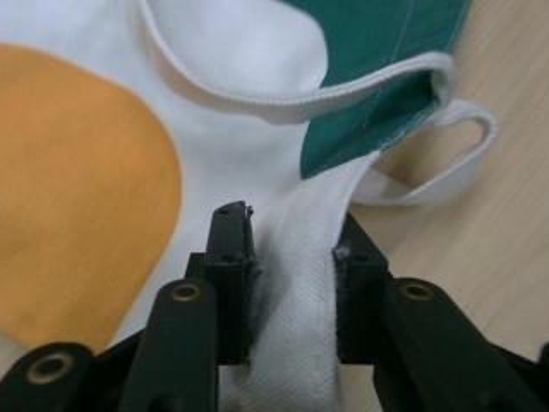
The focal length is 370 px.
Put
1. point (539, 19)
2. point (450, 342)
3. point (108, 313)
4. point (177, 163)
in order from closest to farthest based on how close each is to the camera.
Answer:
1. point (450, 342)
2. point (108, 313)
3. point (177, 163)
4. point (539, 19)

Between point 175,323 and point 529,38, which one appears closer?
point 175,323

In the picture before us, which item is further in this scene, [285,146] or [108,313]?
[285,146]

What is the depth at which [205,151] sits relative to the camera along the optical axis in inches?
6.29

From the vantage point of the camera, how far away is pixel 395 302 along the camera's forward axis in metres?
0.068

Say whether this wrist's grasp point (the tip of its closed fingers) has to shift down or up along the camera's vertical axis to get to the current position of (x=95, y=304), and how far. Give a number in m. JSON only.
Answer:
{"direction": "down", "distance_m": 0.024}

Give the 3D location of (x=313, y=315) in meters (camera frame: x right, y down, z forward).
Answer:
(0.008, 0.022, 0.078)

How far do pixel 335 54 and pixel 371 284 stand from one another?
0.142m

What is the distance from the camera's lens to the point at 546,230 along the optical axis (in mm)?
151

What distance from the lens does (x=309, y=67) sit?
0.181 metres

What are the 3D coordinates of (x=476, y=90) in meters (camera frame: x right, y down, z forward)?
(0.096, -0.056, 0.185)

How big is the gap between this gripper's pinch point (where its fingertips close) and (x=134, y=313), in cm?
5.4

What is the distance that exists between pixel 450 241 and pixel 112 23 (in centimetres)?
18.3

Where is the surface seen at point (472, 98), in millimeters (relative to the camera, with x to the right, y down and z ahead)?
(93, -51, 182)

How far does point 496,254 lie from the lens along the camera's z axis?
0.475 ft

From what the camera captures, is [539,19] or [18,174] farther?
[539,19]

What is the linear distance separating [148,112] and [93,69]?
0.124ft

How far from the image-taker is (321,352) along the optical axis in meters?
0.075

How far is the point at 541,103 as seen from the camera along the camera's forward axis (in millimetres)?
182

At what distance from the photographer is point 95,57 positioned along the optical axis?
173 millimetres

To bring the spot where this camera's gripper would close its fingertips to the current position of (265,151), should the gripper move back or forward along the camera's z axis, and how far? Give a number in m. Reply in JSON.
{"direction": "forward", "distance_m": 0.046}

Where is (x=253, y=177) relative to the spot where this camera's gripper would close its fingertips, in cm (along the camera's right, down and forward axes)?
(-1.1, -1.9, 4.1)

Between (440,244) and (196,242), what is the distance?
0.302ft

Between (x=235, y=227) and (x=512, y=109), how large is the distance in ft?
0.519

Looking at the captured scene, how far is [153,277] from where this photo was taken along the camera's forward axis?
12.6cm

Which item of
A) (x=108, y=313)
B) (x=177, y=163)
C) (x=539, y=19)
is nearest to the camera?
(x=108, y=313)
